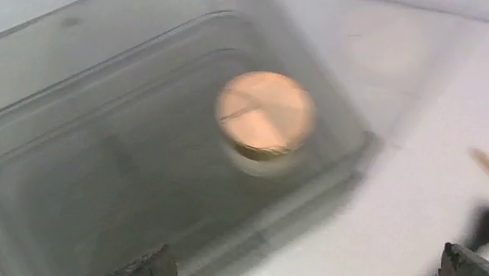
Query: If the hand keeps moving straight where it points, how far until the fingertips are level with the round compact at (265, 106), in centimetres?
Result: 14.8 centimeters in the pointing direction.
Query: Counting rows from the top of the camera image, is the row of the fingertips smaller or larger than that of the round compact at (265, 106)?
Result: The row number is larger for the fingertips.
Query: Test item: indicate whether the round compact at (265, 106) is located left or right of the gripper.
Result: From what I can see, left.
